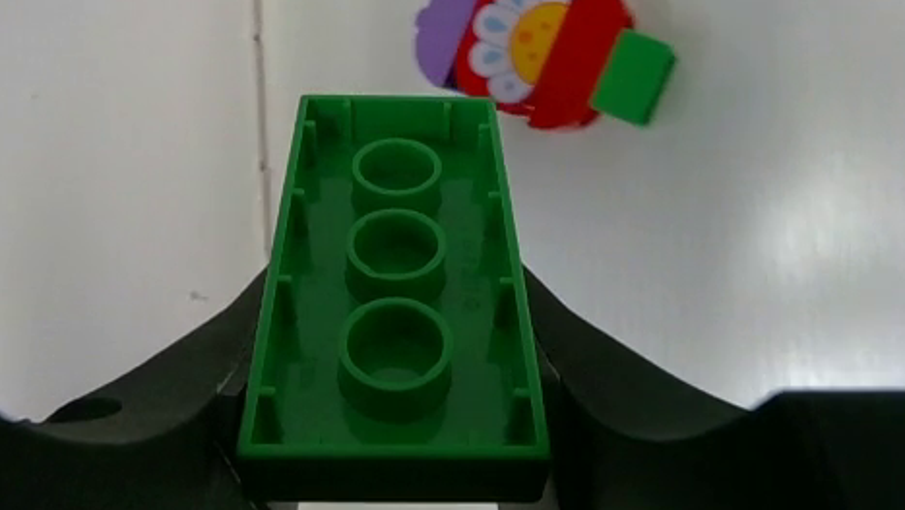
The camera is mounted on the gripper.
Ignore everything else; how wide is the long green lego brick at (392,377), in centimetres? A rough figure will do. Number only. 3
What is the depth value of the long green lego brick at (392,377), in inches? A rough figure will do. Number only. 4
